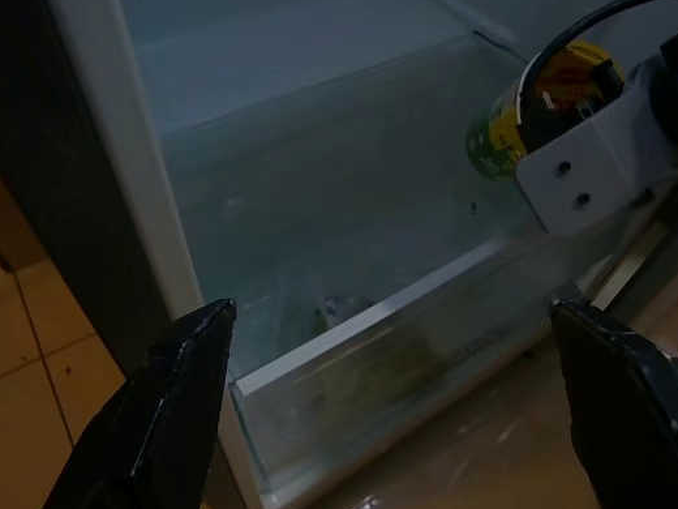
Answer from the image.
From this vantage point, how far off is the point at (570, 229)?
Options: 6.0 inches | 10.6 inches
10.6 inches
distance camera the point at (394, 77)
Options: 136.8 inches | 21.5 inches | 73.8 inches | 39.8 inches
21.5 inches
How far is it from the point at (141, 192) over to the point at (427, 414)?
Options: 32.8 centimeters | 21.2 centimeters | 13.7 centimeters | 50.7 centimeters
50.7 centimeters
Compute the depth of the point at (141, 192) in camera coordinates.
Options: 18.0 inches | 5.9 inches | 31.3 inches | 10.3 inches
5.9 inches
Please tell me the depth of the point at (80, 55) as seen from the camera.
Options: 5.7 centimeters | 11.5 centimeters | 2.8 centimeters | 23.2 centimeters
11.5 centimeters
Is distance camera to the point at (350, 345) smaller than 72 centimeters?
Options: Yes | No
Yes
